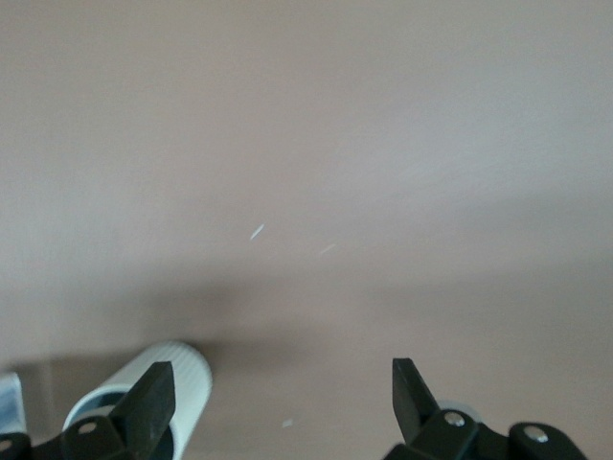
### Approach-axis distance from fingertips to the pale ribbed cylinder, please. Report lengths in metres.
The approach depth from the fingertips to the pale ribbed cylinder is about 0.148m.

### Is the pale ribbed cylinder right of the gripper or left of it?
For alignment with the pale ribbed cylinder, the direction of travel is left.

